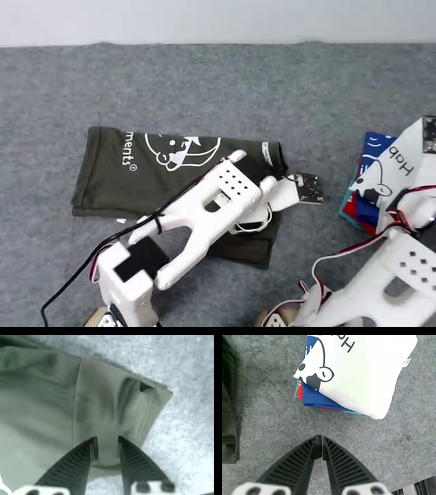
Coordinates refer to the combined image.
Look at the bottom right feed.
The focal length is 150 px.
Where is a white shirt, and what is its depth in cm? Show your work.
Pixel: (362, 371)
Edge pixels: (315, 344), (397, 378)
Span in the image = √((397 − 315)² + (378 − 344)²) = 89 px
Physical span ≈ 13.0 cm
Distance from the camera = focal length × physical span ÷ span in the image = 150 × 13.0 ÷ 89 = 21.9 cm
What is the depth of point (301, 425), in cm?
27.6
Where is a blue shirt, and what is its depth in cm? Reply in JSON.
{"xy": [319, 398], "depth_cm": 22.0}
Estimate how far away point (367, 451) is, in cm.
30.3
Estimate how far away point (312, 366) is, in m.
0.216
